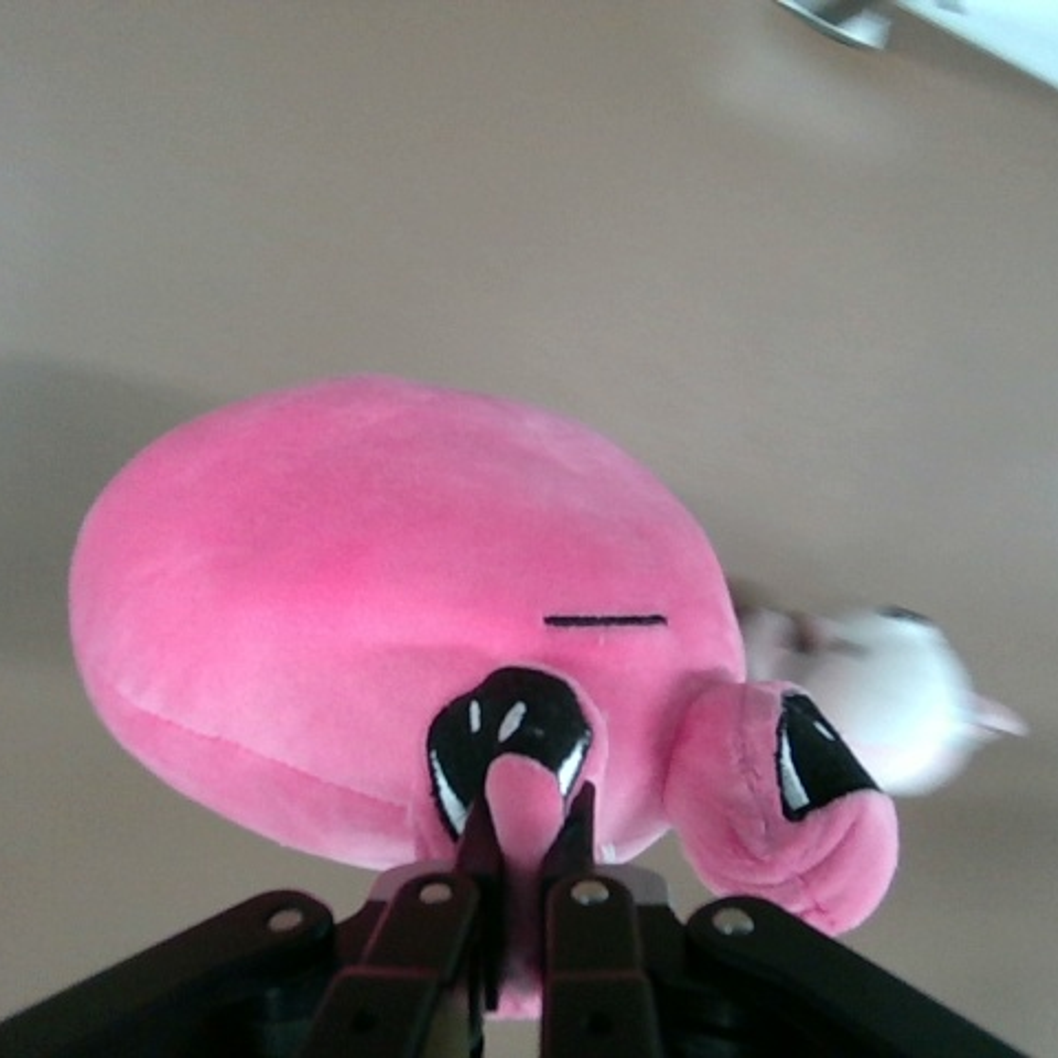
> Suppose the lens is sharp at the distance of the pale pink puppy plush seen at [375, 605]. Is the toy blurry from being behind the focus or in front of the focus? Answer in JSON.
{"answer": "behind the focus"}
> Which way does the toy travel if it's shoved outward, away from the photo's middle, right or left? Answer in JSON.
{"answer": "right"}
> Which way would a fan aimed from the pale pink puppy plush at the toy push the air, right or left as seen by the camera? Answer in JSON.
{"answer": "right"}
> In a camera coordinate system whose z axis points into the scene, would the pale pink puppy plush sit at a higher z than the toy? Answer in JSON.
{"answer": "no"}
